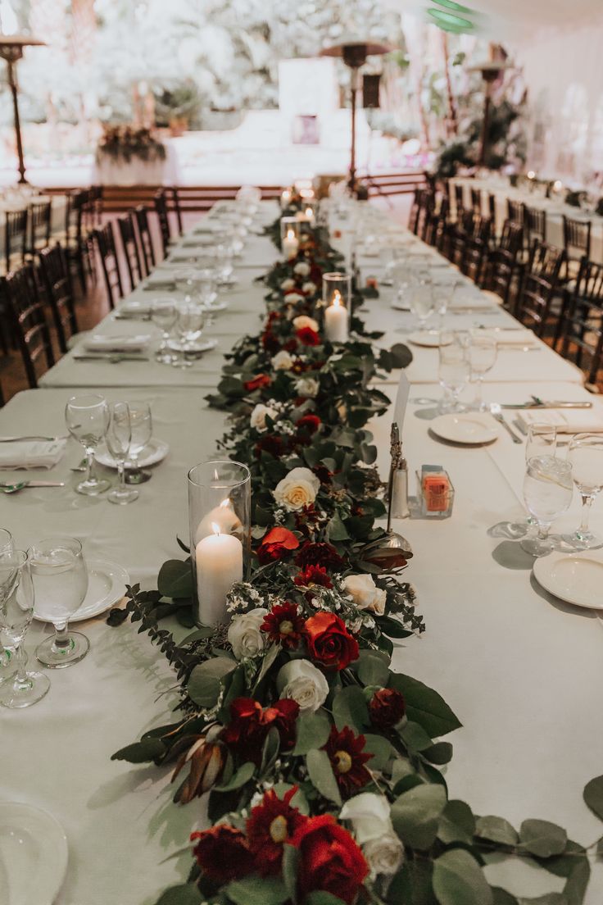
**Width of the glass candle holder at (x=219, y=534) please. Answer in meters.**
About 0.09 m, judging by the image.

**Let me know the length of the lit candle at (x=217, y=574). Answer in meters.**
It's about 0.14 m long.

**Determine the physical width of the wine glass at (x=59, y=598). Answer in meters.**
The wine glass at (x=59, y=598): about 0.07 m.

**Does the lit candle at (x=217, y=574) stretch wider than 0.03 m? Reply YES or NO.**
YES

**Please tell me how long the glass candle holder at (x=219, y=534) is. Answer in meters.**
That's around 0.23 m.

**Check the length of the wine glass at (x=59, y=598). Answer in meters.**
Roughly 0.17 m at its longest.

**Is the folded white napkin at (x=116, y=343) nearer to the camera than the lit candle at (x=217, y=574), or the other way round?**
The lit candle sits closer.

